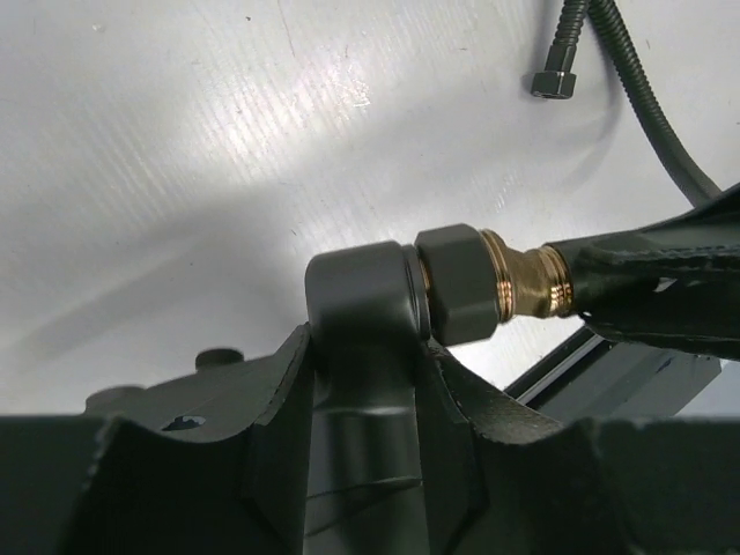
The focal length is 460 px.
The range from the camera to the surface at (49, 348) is 20.8 centimeters.
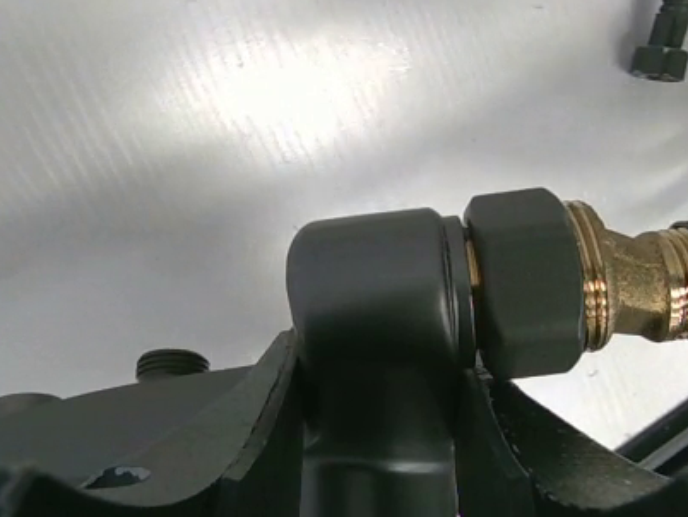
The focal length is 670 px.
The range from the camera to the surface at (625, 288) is 11.9 centimeters.
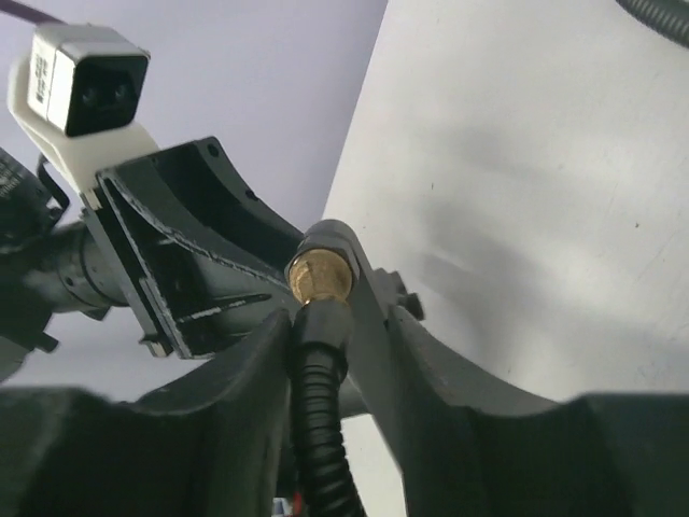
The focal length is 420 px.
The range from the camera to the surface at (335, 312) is 13.1 centimeters.
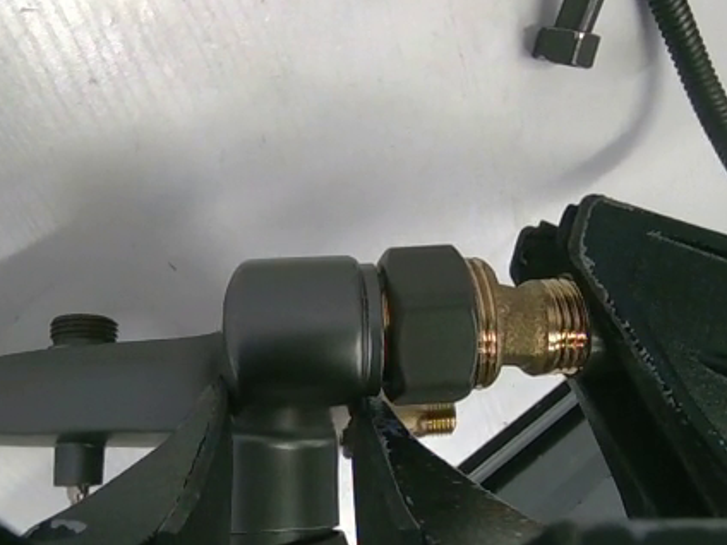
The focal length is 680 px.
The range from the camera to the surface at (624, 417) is 14.7 centimeters.
